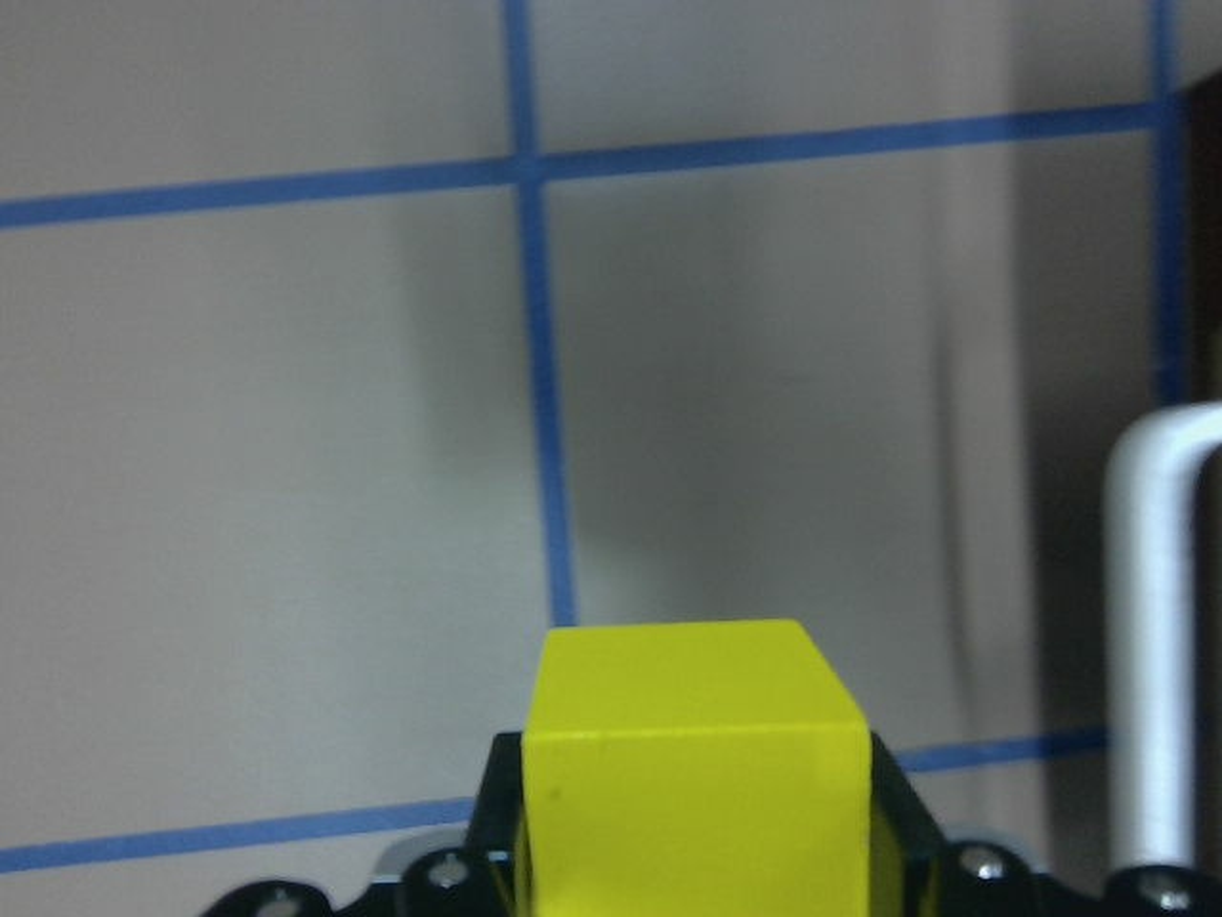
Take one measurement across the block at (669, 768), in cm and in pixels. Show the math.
Actual span ≈ 5.1 cm
Endpoints: (524, 768), (869, 768)
Apparent span = 869 − 524 = 345 px
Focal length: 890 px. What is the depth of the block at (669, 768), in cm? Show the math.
Distance from the camera = focal length × actual span ÷ apparent span = 890 × 5.1 ÷ 345 = 13.2 cm
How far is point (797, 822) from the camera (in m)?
0.130
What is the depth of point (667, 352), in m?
0.337
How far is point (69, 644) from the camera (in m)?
0.334
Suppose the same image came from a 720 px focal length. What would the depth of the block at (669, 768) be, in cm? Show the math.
Distance from the camera = focal length × actual span ÷ apparent span = 720 × 5.1 ÷ 345 = 10.6 cm
